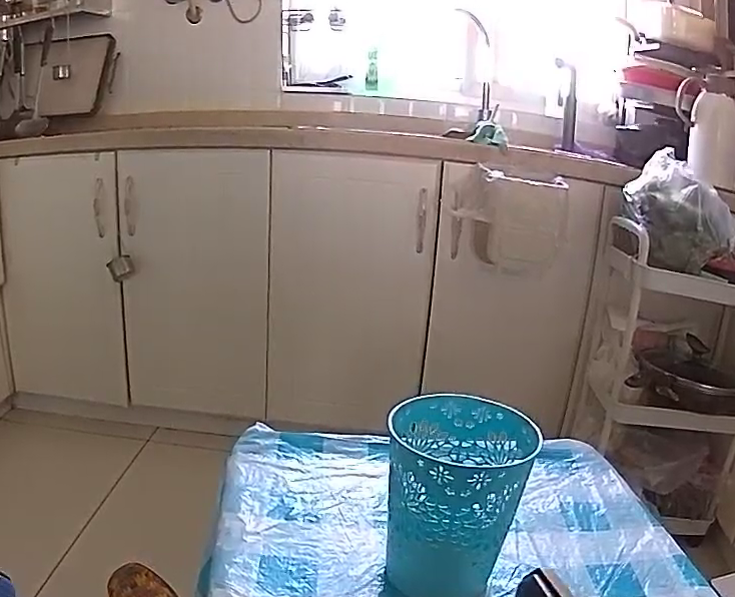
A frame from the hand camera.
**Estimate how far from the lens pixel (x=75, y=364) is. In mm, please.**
1479mm.

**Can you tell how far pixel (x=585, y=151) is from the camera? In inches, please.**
68.5in.

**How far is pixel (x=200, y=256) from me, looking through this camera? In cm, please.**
138.6cm.

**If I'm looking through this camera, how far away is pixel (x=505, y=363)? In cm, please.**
140.7cm.

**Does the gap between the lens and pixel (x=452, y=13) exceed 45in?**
Yes.

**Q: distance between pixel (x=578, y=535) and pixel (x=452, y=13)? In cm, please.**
160.1cm.

